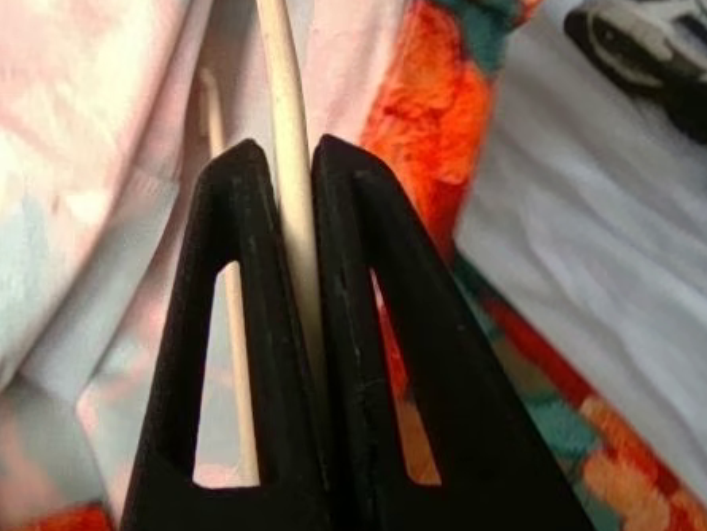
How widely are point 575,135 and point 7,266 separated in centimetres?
38.7

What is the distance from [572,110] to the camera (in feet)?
1.96

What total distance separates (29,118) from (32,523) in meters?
0.11

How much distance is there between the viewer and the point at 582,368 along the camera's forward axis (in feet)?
1.50

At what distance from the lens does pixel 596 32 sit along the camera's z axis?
107.8cm

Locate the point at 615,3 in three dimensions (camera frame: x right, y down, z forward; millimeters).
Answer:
(256, -263, 1069)

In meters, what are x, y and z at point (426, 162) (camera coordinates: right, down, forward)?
(0.015, -0.023, 0.229)

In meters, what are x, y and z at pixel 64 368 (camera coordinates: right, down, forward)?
(-0.084, 0.030, 0.291)

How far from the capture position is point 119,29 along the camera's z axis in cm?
25.2

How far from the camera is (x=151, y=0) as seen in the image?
0.821 feet

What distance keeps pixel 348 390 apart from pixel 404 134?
0.460ft

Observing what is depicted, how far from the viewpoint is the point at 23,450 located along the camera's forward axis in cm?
27.9

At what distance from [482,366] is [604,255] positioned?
44.4 centimetres

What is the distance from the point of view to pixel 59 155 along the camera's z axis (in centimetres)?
26.0

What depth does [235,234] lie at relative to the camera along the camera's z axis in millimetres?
112

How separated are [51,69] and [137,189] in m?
0.04

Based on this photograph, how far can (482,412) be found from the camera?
9.1cm
